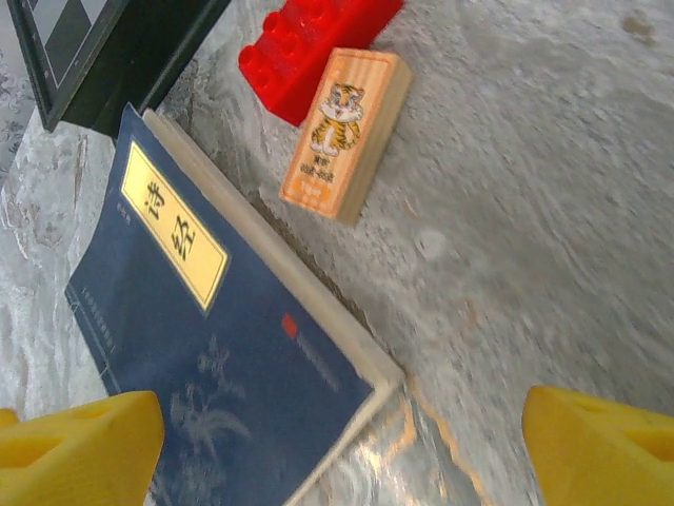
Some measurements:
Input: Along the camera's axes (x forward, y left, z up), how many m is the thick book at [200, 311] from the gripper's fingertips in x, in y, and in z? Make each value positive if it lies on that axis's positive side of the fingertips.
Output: (0.082, 0.060, 0.011)
